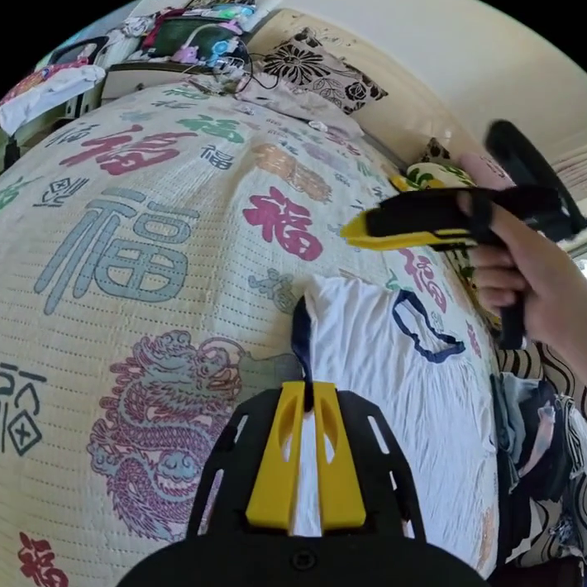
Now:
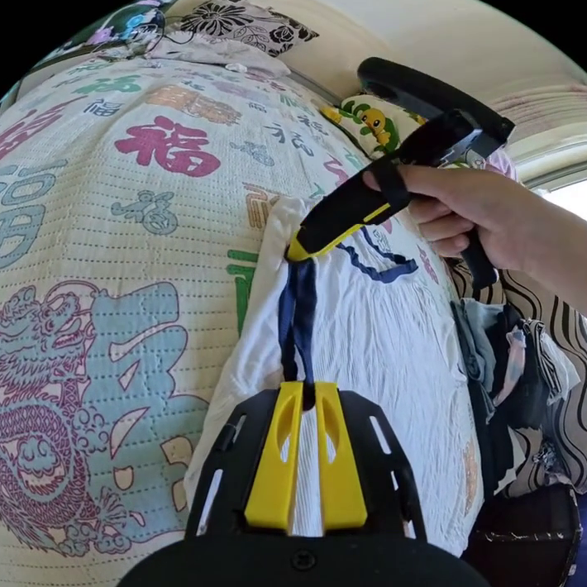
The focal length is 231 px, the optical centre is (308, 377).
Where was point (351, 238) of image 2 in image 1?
[416, 323]
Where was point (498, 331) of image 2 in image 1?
[531, 405]
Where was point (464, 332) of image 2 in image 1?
[499, 405]
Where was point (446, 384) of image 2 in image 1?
[476, 453]
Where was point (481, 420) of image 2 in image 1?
[505, 489]
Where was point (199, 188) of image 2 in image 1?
[310, 273]
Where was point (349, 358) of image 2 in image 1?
[404, 427]
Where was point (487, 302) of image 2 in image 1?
[525, 375]
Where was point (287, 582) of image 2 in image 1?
on the gripper
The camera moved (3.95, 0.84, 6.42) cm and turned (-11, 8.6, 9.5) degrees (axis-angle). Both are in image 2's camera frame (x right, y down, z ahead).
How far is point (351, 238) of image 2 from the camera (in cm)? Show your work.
Same point in image 1: (416, 323)
Lens distortion: too large to triangulate
Estimated depth ~ 25.6 cm
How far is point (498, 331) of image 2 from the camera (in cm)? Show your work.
Same point in image 1: (531, 405)
Lens distortion: too large to triangulate
Estimated depth ~ 50.9 cm
